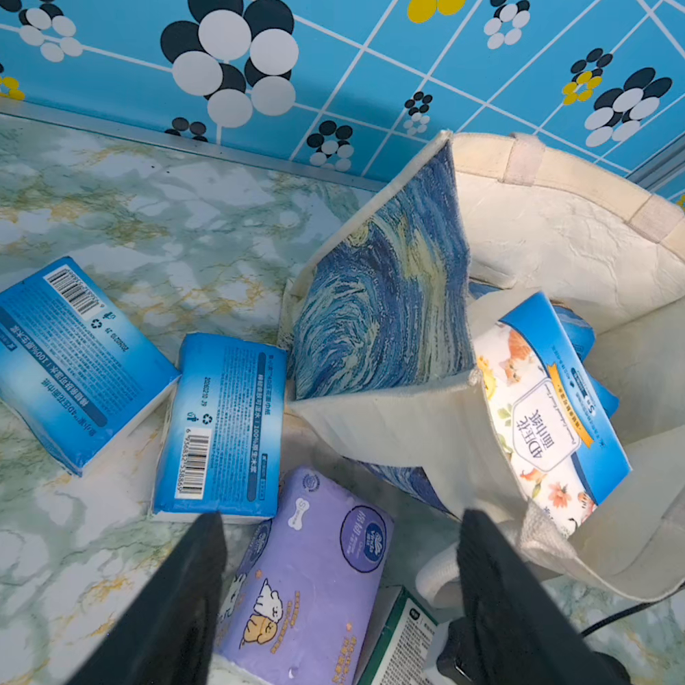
Keeping the gripper fixed, to line up with it the lilac pack would have to be pushed in this view to the right.
The canvas bag at (496, 209), when compared with the lilac pack in the photo, sits on the right.
The way the lilac pack must go, vertically in the frame, to land at the canvas bag at (496, 209) is up.
